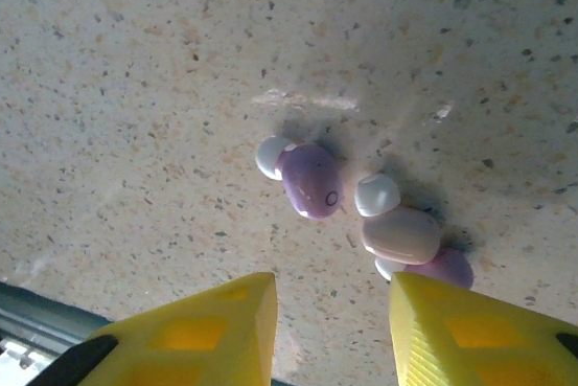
(1) Estimate the left/right move needed to align the gripper with the pinkish earbud @ x=401, y=235. Round it.
Solution: right by 2 centimetres
(2) How far forward until the jaws are level with the pinkish earbud @ x=401, y=235? Round it.
Solution: around 2 centimetres
(3) Please find the distance between the lilac earbud @ x=311, y=180 and the gripper's fingertips. Round it.
Solution: around 3 centimetres
